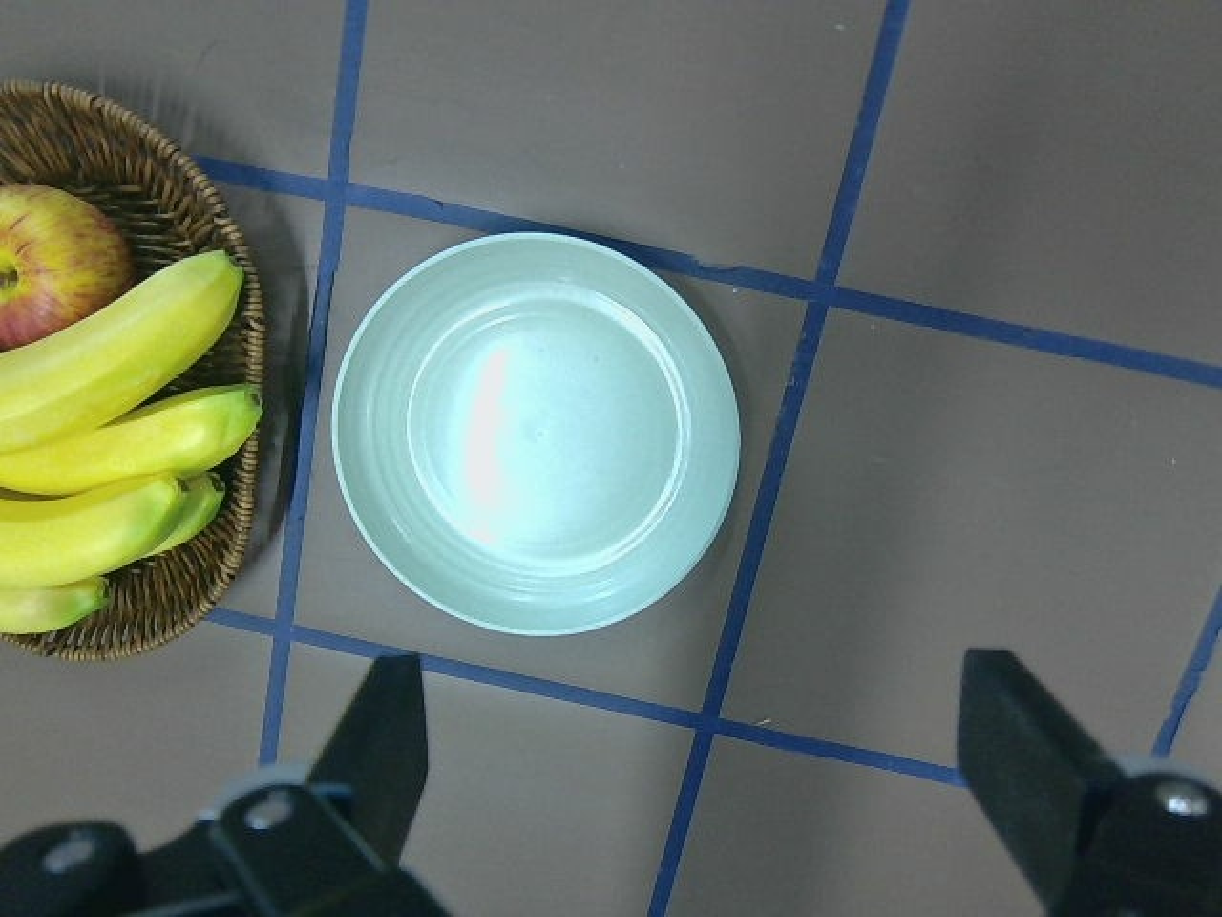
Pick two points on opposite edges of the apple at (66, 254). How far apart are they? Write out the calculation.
Physical span ≈ 6.0 cm
Opposite edges: (66, 191), (66, 325)
Apparent span = 325 − 191 = 134 px
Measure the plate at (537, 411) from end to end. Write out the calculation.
Physical span ≈ 19.5 cm
Opposite edges: (333, 434), (737, 434)
Apparent span = 737 − 333 = 404 px
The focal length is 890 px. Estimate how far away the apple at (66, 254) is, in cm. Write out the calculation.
Depth = focal length × physical span ÷ apparent span = 890 × 6.0 ÷ 134 = 39.9 cm
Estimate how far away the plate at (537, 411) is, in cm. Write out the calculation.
Depth = focal length × physical span ÷ apparent span = 890 × 19.5 ÷ 404 = 43.0 cm
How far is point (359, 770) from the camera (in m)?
0.113
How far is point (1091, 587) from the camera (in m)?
0.454
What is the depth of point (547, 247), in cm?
40.9
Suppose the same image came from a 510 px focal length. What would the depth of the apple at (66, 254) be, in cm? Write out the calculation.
Depth = focal length × physical span ÷ apparent span = 510 × 6.0 ÷ 134 = 22.8 cm
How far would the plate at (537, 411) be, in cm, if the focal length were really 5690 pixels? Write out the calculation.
Depth = focal length × physical span ÷ apparent span = 5690 × 19.5 ÷ 404 = 274.6 cm
